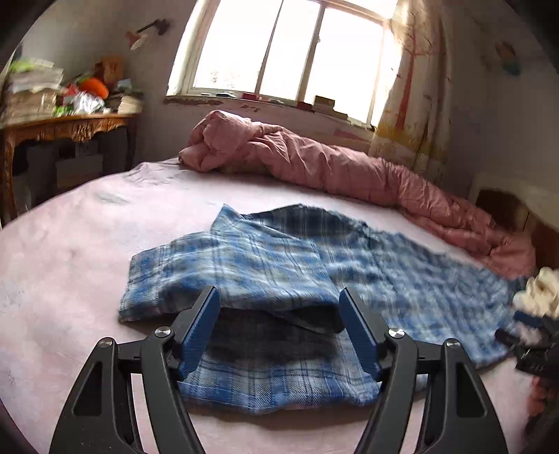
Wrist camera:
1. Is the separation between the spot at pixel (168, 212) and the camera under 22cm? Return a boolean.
False
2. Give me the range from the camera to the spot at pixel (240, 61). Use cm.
103.8cm.
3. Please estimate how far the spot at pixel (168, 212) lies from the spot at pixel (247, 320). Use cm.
30.6cm.
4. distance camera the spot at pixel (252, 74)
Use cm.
107.4cm.
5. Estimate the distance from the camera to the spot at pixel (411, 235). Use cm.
64.0cm.
